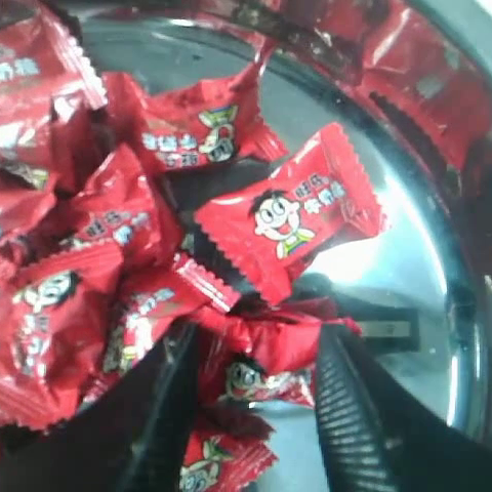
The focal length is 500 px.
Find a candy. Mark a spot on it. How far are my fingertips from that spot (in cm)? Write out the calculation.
Where the fingertips would meet: pixel (260, 358), depth ≈ 12.0 cm
Candy: pixel (269, 226), depth ≈ 12.7 cm
Ahead = object depth - fingertip depth = 12.7 - 12.0 = 0.7 cm
Right of the fingertips ≈ 0.2 cm
Down from the fingertips ≈ -3.1 cm
Total distance = √(ahead² + right² + down²) = √(0.7² + 0.2² + (-3.1)²) = 3.2 cm
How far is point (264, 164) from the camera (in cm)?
13.3
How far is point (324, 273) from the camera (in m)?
0.138
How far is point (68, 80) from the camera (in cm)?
11.4
